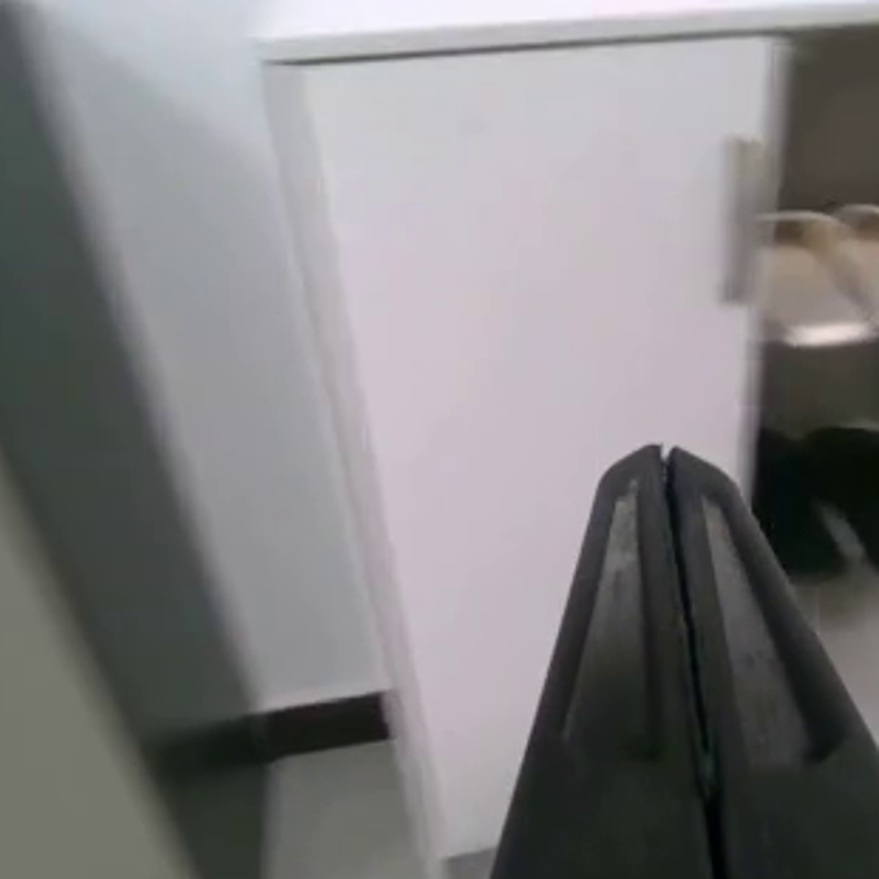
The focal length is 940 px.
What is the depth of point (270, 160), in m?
0.648
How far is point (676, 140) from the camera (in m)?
0.442
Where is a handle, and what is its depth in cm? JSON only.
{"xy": [741, 148], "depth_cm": 44.8}
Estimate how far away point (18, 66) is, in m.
0.538
